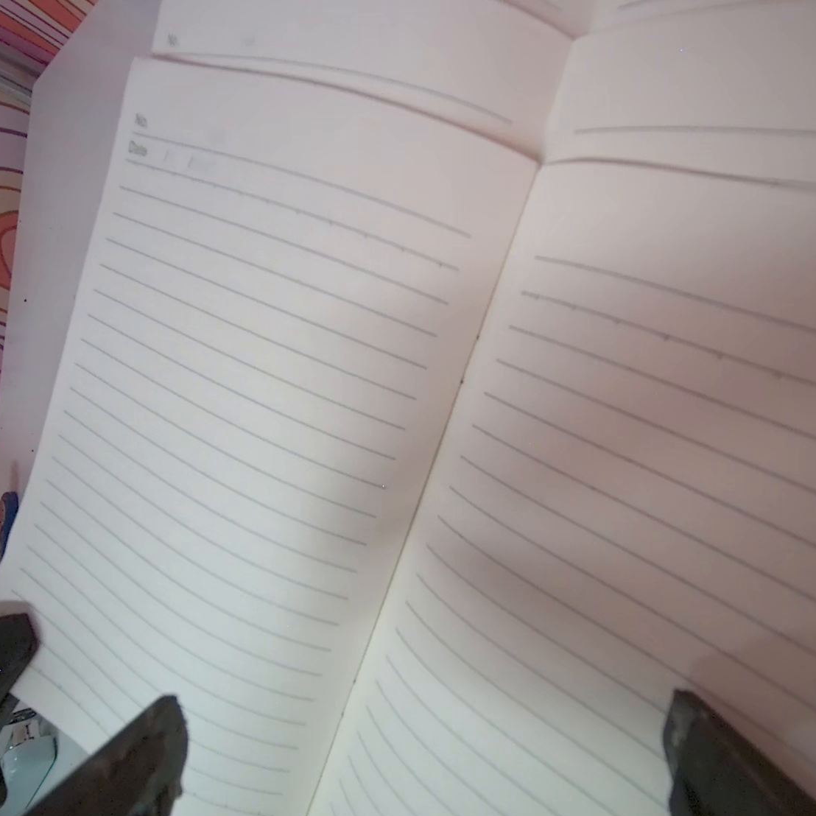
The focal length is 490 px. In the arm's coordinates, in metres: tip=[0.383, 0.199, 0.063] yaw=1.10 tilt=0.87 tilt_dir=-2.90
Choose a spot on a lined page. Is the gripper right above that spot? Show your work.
Lined page: at (302, 234)
Where the gripper would land: (526, 677)
Offset right in the image ≈ -0.046 m
Offset up in the image ≈ 0.109 m
Image right, in the arm's axes = (cos(yaw), sin(yaw)) = (cos(1.10), sin(1.10)) = (0.454, 0.891)
Image up, in the arm's axes = (-sin(yaw), cos(yaw)) = (-0.891, 0.454)
Move = offset right · image right + offset up · image up = -0.046 · (0.454, 0.891) + 0.109 · (-0.891, 0.454) = (-0.118, 0.009) m
Goal = tip + move = (0.383, 0.199) + (-0.118, 0.009) = (0.265, 0.208) m
Length of the move = √((-0.118)² + 0.009²) = 0.118 m
Lined up (within 0.02 m)? 0.118 ≥ 0.02, so no
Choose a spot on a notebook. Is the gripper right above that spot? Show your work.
Notebook: at (611, 360)
Where the gripper would land: (526, 677)
Offset right in the image ≈ 0.029 m
Offset up in the image ≈ 0.070 m
Image right, in the arm's axes = (cos(yaw), sin(yaw)) = (cos(1.10), sin(1.10)) = (0.454, 0.891)
Image up, in the arm's axes = (-sin(yaw), cos(yaw)) = (-0.891, 0.454)
Move = offset right · image right + offset up · image up = 0.029 · (0.454, 0.891) + 0.070 · (-0.891, 0.454) = (-0.049, 0.058) m
Goal = tip + move = (0.383, 0.199) + (-0.049, 0.058) = (0.334, 0.257) m
Length of the move = √((-0.049)² + 0.058²) = 0.076 m
Lined up (within 0.02 m)? 0.076 ≥ 0.02, so no
